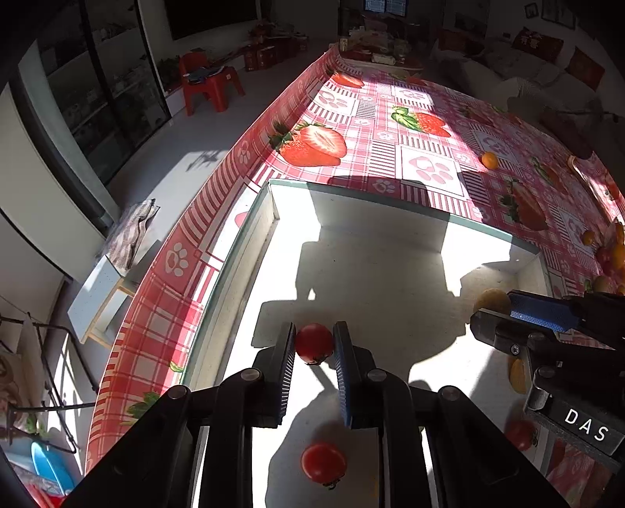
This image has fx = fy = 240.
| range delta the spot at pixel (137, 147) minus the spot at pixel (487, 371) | 1088 millimeters |
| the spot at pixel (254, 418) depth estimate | 60 millimeters |
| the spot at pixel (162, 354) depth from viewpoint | 107 millimeters |
